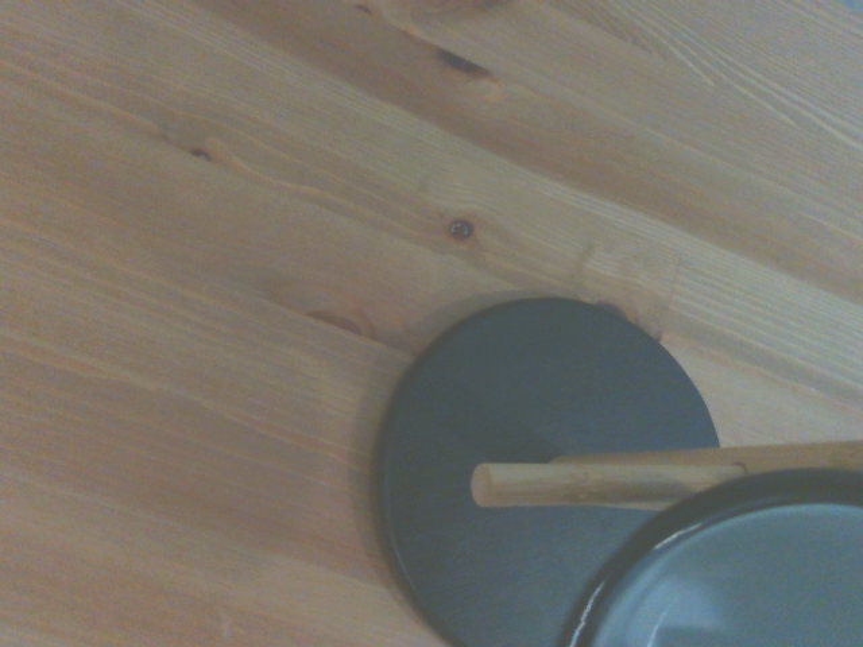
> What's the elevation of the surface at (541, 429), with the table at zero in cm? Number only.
1.6
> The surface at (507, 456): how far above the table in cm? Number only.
1.6
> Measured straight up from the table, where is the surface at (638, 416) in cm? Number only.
1.5
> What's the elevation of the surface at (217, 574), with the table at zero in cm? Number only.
0.0
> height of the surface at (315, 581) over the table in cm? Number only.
0.0
